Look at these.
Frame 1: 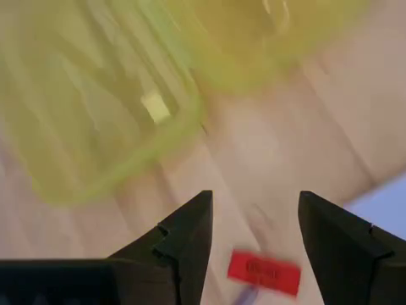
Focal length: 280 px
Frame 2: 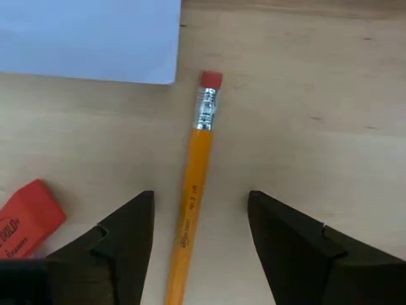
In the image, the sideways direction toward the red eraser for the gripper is left.
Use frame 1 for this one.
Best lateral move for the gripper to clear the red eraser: left.
